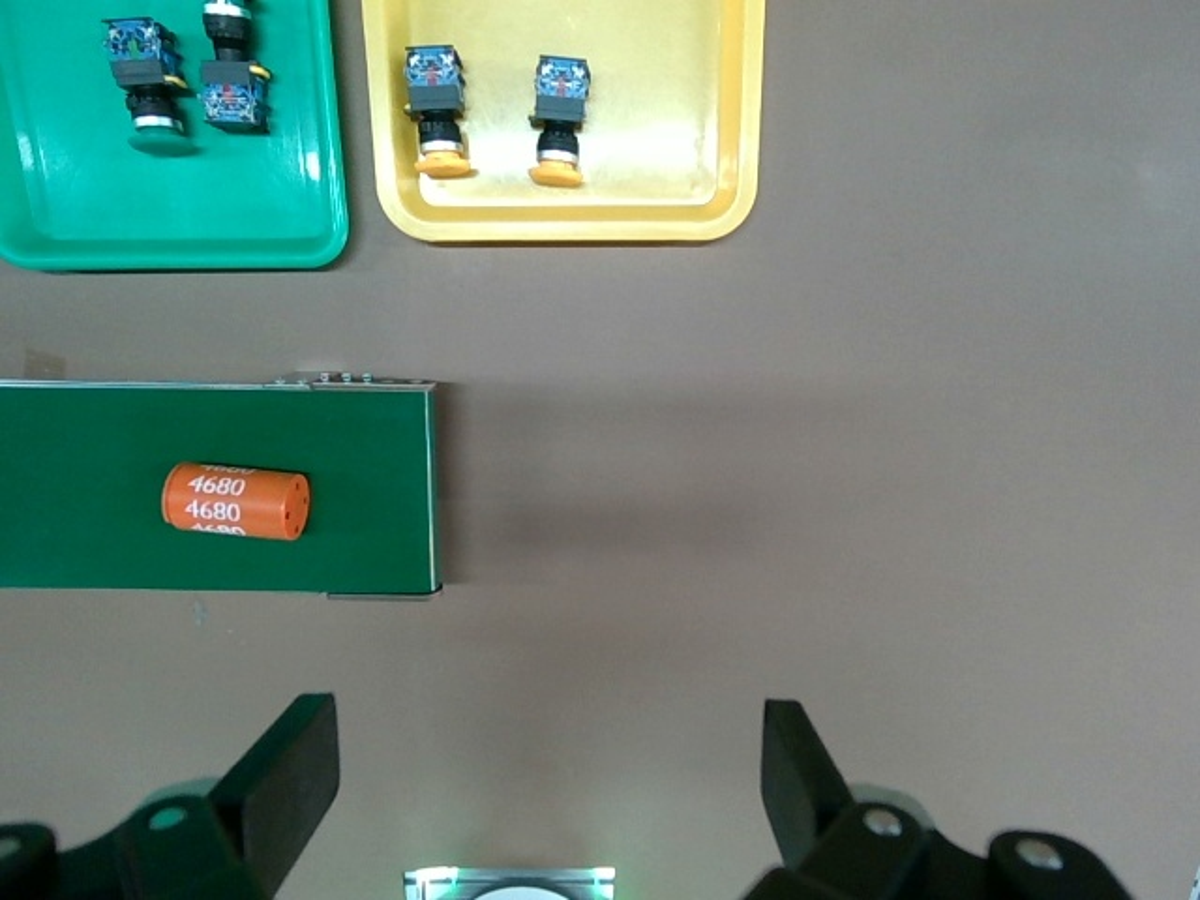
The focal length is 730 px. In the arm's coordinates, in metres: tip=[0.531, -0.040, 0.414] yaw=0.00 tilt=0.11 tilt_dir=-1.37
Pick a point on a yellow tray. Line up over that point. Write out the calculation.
Yellow tray: pixel (563, 218)
Going straight down, the gripper lands at: (573, 412)
Gap right in the image ≈ -0.004 m
Gap up in the image ≈ 0.145 m
Image right, in the arm's axes = (cos(yaw), sin(yaw)) = (cos(0.00), sin(0.00)) = (1.000, 0.000)
Image up, in the arm's axes = (-sin(yaw), cos(yaw)) = (0.000, 1.000)
Move = gap right × image right + gap up × image up = -0.004 × (1.000, 0.000) + 0.145 × (0.000, 1.000) = (-0.004, 0.145) m
Target = tip + move = (0.531, -0.040) + (-0.004, 0.145) = (0.527, 0.105) m
Distance to move = √((-0.004)² + 0.145²) = 0.145 m
Lined up to begin with (within 0.02 m)? 0.145 ≥ 0.02, so no
